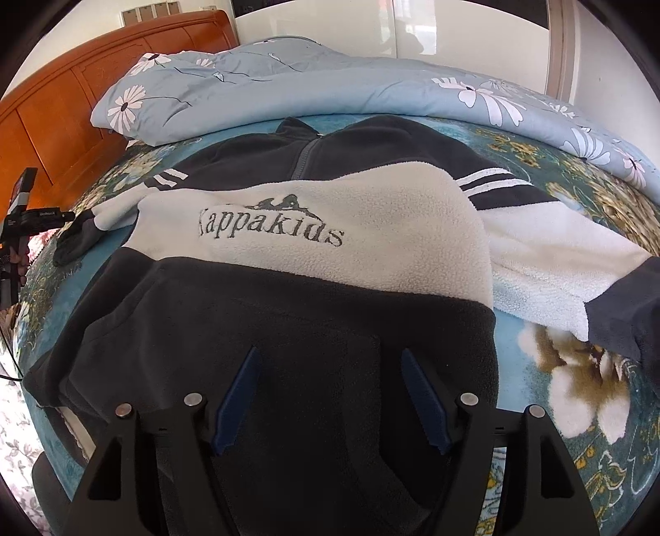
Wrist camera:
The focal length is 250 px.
please estimate depth for the light blue daisy-print duvet located at (309, 87)
In centimetres, please.
=> About 41 cm
Camera distance of pixel (430, 237)? In centimetres, please.
=> About 13 cm
Is pixel (486, 285) nearer the camera than pixel (450, 453), or is it the reverse?
=> Pixel (450, 453)
